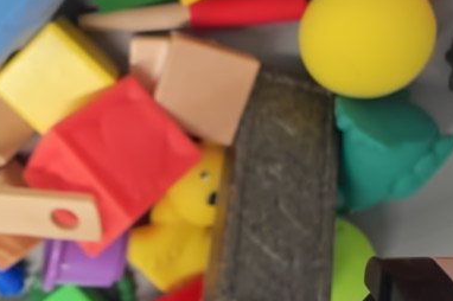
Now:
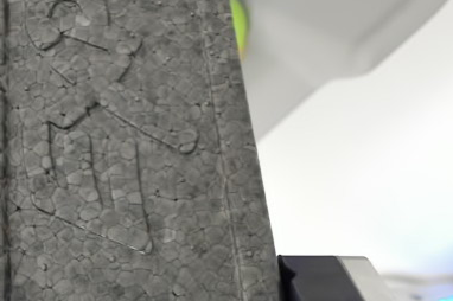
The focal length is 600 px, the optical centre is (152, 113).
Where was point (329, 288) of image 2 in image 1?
on the gripper
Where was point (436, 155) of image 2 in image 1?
out of view
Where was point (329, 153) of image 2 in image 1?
out of view
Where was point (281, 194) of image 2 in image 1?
out of view
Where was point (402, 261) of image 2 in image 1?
out of view
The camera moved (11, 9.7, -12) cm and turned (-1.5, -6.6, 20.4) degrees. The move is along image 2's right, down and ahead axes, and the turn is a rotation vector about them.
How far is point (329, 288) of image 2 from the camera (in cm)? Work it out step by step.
Match in image 1: it moves with the camera, so can't triangulate
Depth by eye ≈ 10.2 cm
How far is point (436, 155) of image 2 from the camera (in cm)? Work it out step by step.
Match in image 1: out of view, so can't triangulate
Depth by eye ≈ 50.9 cm
